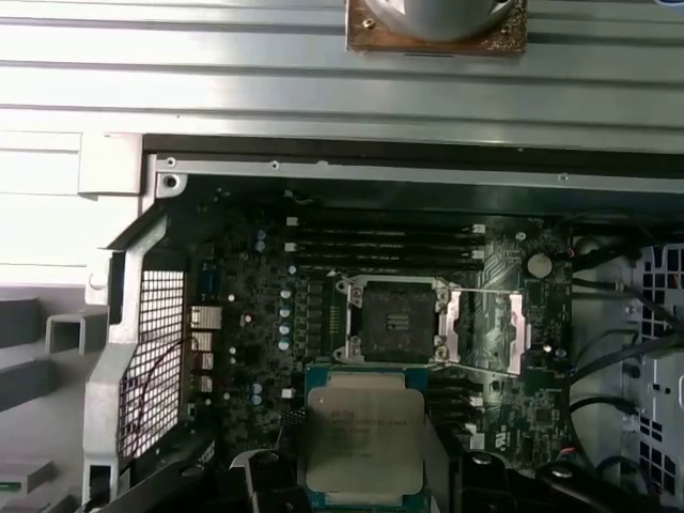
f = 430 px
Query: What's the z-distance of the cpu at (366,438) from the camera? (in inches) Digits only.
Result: 6.0
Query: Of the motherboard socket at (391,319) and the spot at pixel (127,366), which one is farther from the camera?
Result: motherboard socket at (391,319)
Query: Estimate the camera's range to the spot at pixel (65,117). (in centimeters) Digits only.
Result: 37.7
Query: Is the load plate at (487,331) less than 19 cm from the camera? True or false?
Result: False.
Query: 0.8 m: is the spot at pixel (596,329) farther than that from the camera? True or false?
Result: False.
